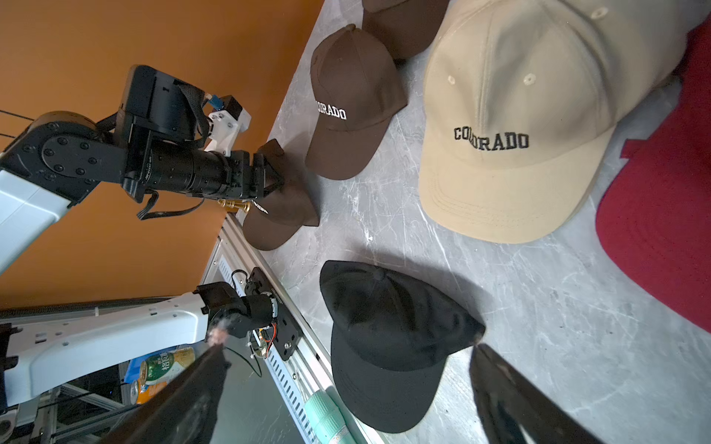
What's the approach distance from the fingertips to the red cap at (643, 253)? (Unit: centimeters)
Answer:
10.6 cm
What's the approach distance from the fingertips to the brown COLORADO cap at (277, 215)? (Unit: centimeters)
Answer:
35.2 cm
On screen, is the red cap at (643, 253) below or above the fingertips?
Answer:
above
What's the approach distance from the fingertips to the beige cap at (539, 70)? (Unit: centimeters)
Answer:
17.5 cm
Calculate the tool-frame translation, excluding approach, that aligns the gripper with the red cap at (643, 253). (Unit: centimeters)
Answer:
right by 23.6 cm and down by 2.6 cm
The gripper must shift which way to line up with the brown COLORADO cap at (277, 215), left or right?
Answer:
left
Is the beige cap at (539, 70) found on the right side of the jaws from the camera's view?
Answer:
yes
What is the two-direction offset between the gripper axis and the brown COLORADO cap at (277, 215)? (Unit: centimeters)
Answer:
left by 13.3 cm and down by 11.6 cm
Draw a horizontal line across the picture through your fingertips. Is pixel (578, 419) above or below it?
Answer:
below
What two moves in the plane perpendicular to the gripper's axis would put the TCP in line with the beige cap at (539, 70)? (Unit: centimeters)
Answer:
right by 15.8 cm and up by 9.8 cm
